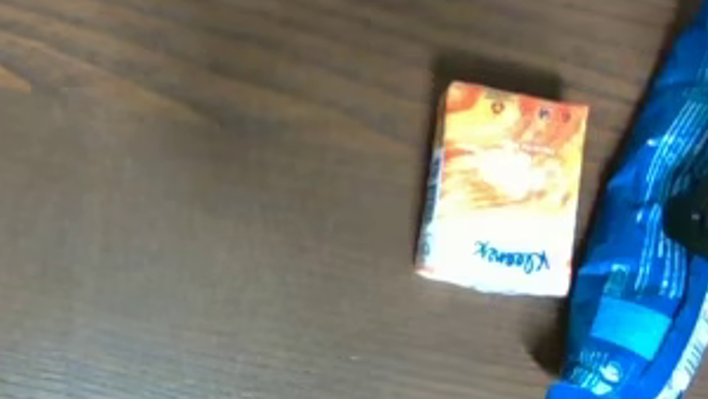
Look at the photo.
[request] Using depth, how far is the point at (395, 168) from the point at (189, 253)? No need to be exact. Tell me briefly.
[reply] Close to 92 mm.
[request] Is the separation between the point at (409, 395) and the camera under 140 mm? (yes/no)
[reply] No
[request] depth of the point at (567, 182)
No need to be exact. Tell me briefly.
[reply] It's 302 mm away.
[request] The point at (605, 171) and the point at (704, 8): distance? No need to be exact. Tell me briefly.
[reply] I get 75 mm.
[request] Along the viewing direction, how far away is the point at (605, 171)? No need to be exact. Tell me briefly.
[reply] That's 340 mm.
